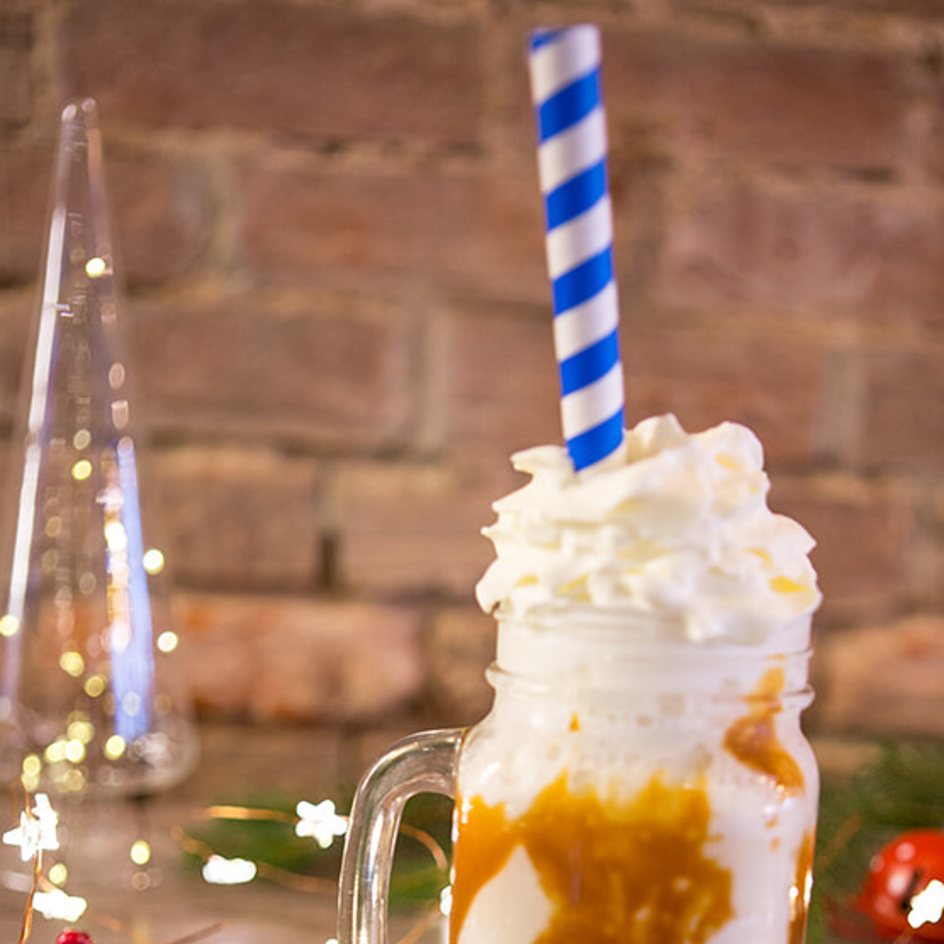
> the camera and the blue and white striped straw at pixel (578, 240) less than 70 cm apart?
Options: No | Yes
Yes
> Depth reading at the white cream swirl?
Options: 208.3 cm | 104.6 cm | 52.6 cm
52.6 cm
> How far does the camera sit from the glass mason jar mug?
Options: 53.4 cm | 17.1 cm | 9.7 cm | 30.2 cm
53.4 cm
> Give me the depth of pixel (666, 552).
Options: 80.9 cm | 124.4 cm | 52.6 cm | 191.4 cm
52.6 cm
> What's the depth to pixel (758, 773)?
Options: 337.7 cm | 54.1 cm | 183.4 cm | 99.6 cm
54.1 cm
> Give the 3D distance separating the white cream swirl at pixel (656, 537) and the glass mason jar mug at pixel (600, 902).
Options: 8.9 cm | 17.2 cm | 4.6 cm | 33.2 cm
8.9 cm
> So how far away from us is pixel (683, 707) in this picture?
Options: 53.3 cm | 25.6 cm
53.3 cm
